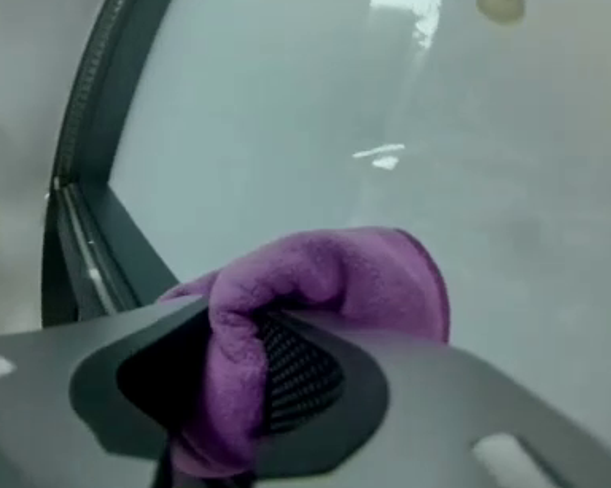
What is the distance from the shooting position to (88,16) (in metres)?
0.171

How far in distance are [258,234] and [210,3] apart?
311mm

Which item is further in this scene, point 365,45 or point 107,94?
point 107,94

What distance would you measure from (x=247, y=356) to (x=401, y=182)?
5.37 inches

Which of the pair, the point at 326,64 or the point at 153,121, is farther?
the point at 153,121

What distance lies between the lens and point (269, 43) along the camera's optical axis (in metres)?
0.178

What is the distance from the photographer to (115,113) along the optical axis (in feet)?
0.893

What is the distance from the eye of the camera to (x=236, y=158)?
21.2 centimetres

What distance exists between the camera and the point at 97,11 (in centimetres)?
17.7

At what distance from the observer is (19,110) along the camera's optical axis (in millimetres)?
171

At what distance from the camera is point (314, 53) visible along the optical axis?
164 mm

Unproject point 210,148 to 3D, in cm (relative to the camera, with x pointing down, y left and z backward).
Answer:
(-9.9, 9.7, -22.4)

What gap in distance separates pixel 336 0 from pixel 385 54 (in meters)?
0.074

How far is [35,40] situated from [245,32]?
374 mm

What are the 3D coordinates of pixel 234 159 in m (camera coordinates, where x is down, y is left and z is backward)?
(-0.080, 0.066, -0.213)

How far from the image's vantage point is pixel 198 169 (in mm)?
235

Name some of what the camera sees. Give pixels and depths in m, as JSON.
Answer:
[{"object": "cloth", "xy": [323, 288], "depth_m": 0.098}]
